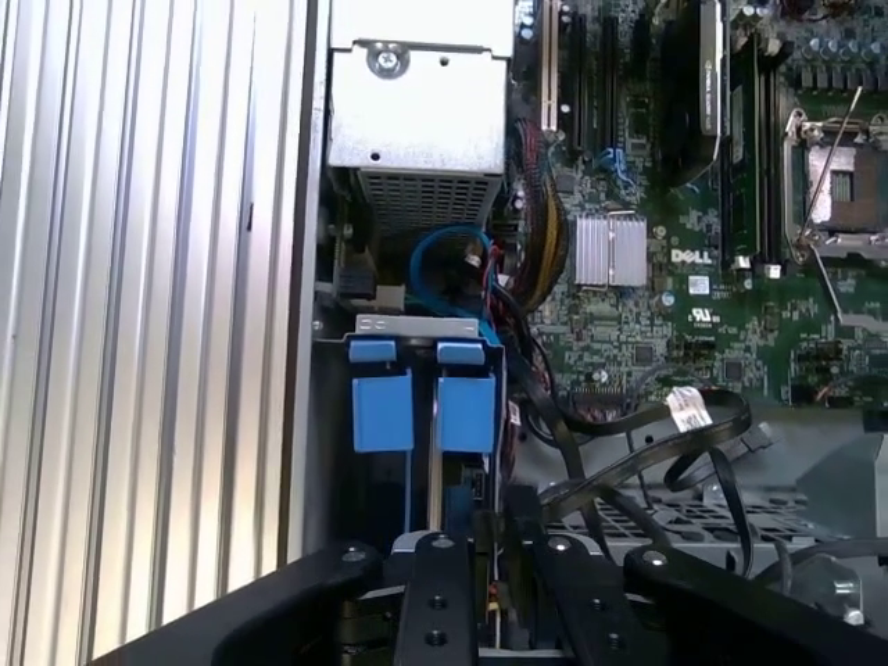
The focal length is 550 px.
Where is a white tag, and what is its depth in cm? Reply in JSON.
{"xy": [687, 410], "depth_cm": 21.3}
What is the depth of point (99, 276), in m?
0.346
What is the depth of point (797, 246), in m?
0.344
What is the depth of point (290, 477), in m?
0.180
